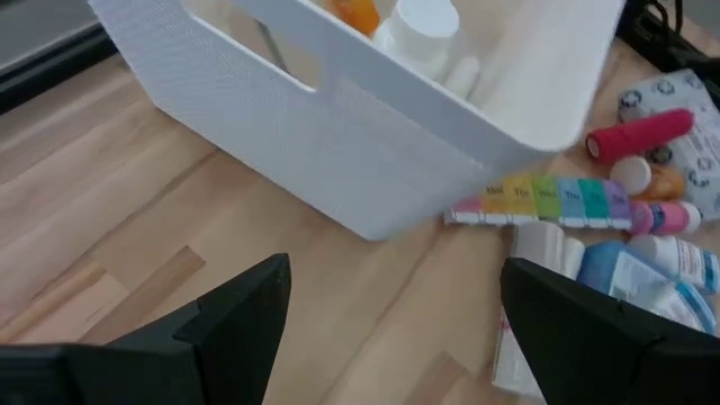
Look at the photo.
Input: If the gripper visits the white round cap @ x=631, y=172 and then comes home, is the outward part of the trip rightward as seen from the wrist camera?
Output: yes
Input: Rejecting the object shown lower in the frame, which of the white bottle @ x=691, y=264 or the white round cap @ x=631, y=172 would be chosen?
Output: the white round cap
